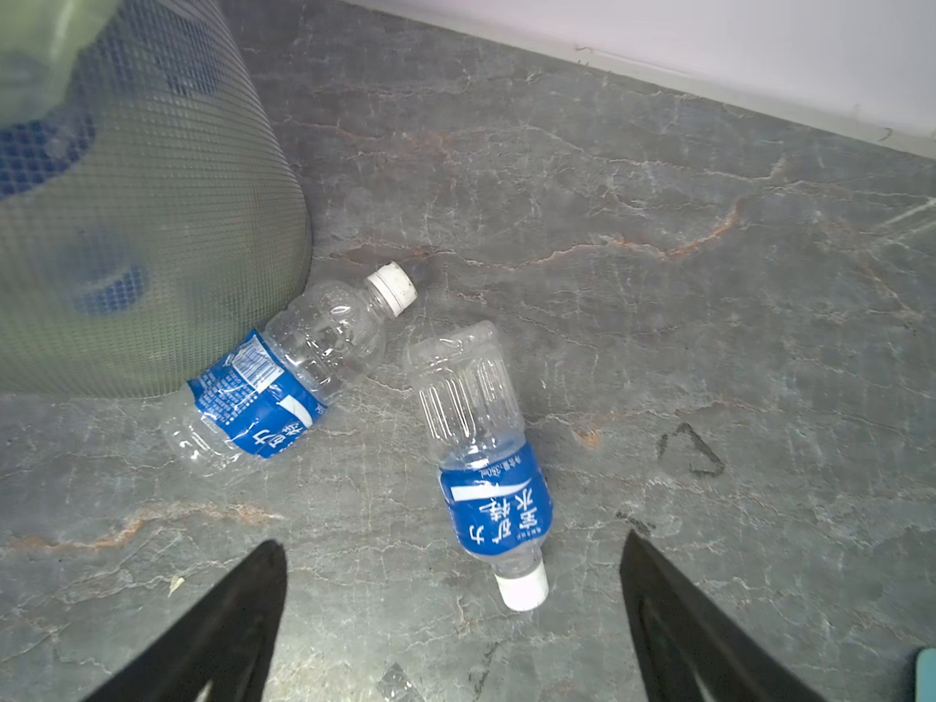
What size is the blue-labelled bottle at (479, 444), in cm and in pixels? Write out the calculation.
Actual span: about 16.2 cm
Endpoints: (444, 335), (533, 608)
Apparent span = sqrt((533 - 444)^2 + (608 - 335)^2) = 287 px
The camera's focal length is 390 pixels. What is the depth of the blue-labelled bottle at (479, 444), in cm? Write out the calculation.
Depth = focal length * actual span / apparent span = 390 * 16.2 / 287 = 22.0 cm
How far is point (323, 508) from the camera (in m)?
0.27
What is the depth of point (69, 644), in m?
0.24
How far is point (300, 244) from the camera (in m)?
0.28
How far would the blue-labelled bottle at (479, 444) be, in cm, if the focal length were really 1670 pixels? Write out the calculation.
Depth = focal length * actual span / apparent span = 1670 * 16.2 / 287 = 94.3 cm
